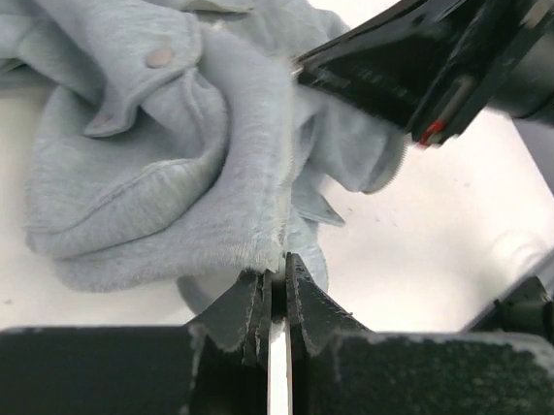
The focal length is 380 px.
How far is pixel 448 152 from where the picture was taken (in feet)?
1.99

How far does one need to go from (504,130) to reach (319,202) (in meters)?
0.46

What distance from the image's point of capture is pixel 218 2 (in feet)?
1.23

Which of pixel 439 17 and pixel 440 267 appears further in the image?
pixel 440 267

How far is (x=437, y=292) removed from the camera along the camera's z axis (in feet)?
1.69

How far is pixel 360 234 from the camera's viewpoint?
49.1 cm

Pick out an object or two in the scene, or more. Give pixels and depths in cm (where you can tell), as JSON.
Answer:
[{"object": "round snap", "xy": [159, 56], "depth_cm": 20.2}, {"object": "jacket", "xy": [163, 163]}]

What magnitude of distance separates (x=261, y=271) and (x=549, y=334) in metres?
0.52

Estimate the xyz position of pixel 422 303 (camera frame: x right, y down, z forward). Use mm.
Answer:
(193, 128, 498)

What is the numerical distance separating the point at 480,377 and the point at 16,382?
0.124 ft

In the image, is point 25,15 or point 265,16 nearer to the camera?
point 25,15

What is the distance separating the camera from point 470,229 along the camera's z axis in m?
0.58

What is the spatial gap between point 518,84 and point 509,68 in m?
0.02

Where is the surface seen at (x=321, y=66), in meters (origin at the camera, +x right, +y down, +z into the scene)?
(0.026, -0.082, 0.223)

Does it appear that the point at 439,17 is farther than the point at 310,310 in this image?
Yes

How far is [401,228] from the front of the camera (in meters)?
0.52

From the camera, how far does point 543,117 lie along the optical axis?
0.687 ft

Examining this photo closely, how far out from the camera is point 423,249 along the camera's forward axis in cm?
52.7
